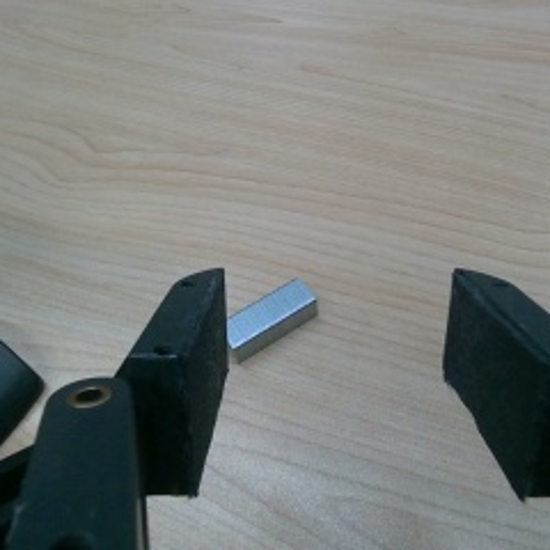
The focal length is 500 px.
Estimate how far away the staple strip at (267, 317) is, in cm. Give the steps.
True size ≈ 1.5 cm
Endpoints: (257, 300), (280, 337)
Size in the image = √((280 − 257)² + (337 − 300)²) = 44 px
Depth = focal length × true size / size in the image = 500 × 1.5 / 44 = 17.0 cm
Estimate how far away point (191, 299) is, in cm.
9.0
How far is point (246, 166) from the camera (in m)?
0.24
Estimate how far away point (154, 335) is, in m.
0.08
